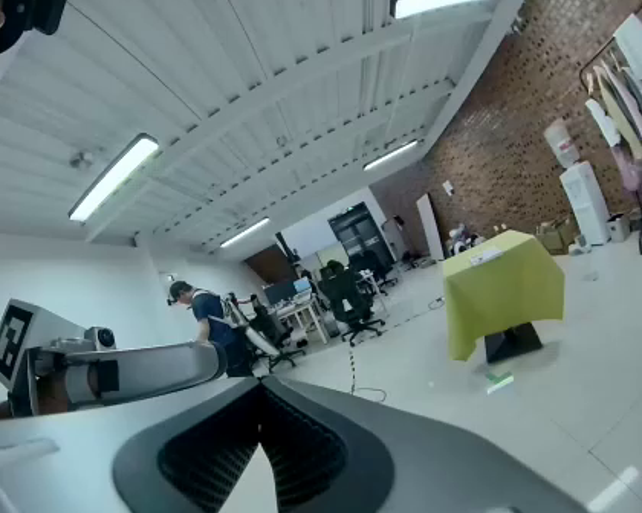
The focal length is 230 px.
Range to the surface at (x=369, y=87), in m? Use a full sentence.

The picture puts the surface at (x=369, y=87) at a depth of 2.72m.

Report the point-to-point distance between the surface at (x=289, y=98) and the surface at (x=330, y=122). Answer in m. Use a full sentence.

distance from the surface at (x=289, y=98) to the surface at (x=330, y=122) is roughly 1.00m

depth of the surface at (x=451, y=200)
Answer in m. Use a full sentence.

The distance between the lens and the surface at (x=451, y=200) is 5.18m.

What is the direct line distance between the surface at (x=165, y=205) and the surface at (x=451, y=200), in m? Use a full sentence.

The real-world distance between the surface at (x=165, y=205) and the surface at (x=451, y=200) is approximately 5.77m.

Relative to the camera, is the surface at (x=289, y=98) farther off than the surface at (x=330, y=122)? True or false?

False.

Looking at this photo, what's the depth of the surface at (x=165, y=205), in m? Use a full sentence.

Looking through the camera, the surface at (x=165, y=205) is about 2.82m away.

